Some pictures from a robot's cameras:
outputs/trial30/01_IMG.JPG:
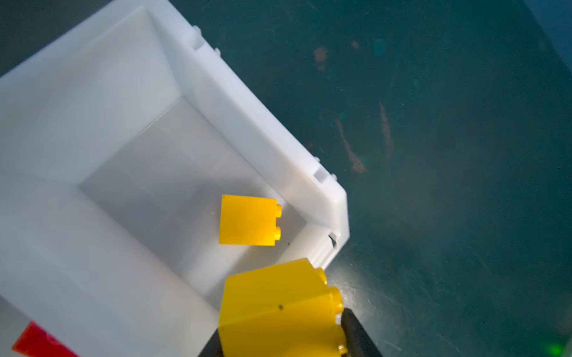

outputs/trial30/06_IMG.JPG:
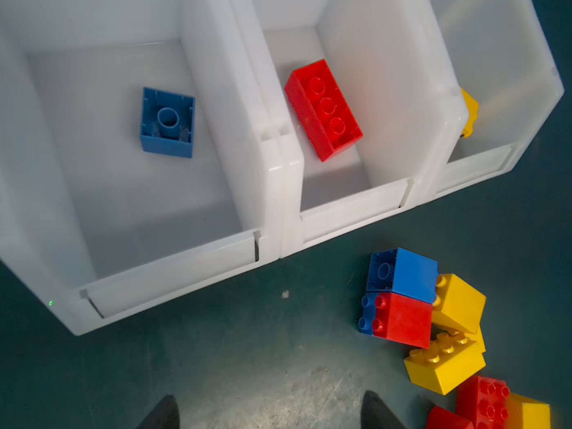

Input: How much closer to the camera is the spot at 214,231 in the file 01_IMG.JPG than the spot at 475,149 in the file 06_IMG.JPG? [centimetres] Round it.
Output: 11 centimetres
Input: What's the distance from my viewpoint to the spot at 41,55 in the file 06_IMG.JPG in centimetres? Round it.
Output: 18 centimetres
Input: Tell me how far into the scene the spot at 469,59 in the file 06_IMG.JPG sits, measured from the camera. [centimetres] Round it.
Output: 27 centimetres
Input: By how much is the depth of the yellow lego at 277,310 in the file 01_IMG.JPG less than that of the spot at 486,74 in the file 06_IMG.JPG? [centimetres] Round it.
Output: 19 centimetres
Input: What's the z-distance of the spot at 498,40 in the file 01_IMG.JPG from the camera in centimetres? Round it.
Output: 26 centimetres
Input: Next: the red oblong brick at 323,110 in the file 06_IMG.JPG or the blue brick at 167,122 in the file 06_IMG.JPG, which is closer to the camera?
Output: the blue brick
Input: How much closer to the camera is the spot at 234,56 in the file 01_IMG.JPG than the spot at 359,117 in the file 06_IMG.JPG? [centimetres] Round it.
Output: 5 centimetres
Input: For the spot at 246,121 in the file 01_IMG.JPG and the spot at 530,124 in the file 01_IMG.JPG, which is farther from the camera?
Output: the spot at 530,124 in the file 01_IMG.JPG
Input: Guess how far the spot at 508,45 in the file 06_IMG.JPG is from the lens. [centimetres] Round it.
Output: 24 centimetres
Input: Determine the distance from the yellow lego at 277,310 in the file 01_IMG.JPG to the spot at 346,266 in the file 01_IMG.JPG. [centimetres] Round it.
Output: 14 centimetres
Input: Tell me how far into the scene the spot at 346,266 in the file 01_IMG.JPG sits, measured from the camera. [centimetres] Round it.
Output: 19 centimetres
